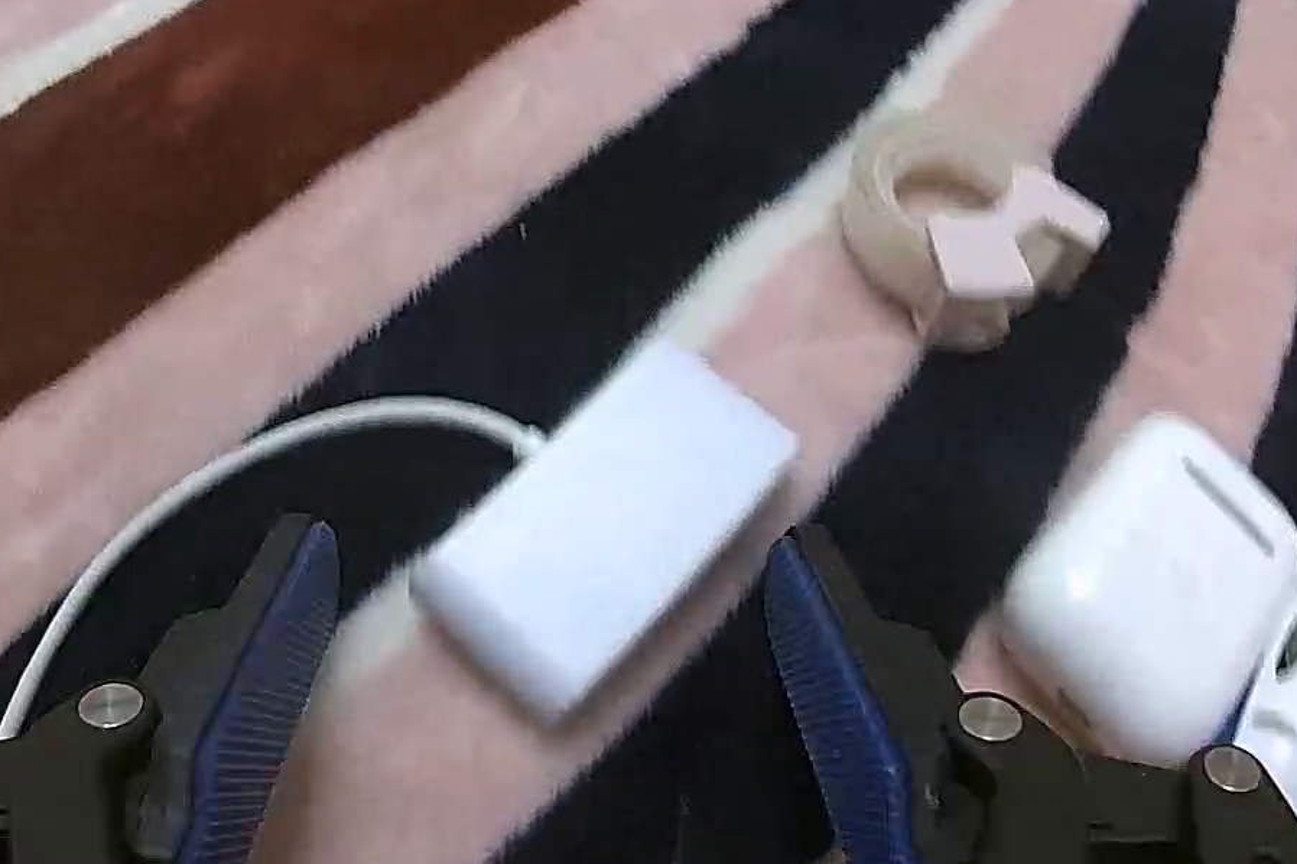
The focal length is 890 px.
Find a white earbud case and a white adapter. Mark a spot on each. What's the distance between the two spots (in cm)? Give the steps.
White earbud case: pixel (1156, 584), depth ≈ 9.2 cm
White adapter: pixel (608, 556), depth ≈ 10.7 cm
Offset in the image plane ≈ 7.2 cm
Depth offset = 10.7 − 9.2 = 1.5 cm
Straight-line distance = √(offset in the image plane² + depth offset²) = √(7.2² + 1.5²) = 7.4 cm
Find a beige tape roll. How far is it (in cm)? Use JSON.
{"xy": [959, 224], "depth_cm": 13.2}
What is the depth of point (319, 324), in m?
0.14
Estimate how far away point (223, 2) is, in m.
0.19
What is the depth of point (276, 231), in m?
0.15
